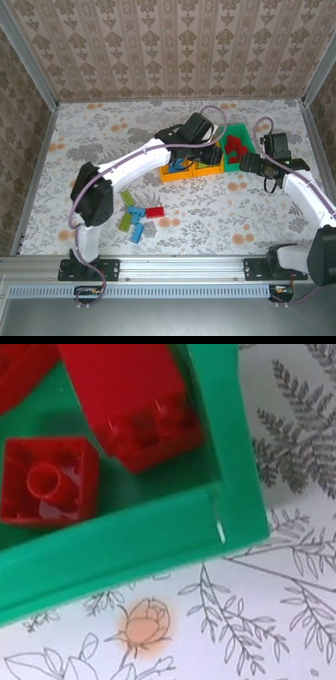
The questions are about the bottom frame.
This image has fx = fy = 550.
> What depth does the camera see the green rectangular bin at pixel (97, 561) at? Round it. Say it as you would aloud.
eighteen centimetres
> What depth does the camera see point (73, 486) at? Round it. Say it as you would aloud.
twenty-one centimetres
> What depth does the camera see point (307, 369) at? Round it. Say it as you would aloud.
twenty-two centimetres
> What depth does the camera see point (105, 374) at? Round it. Say it as you would aloud.
seventeen centimetres
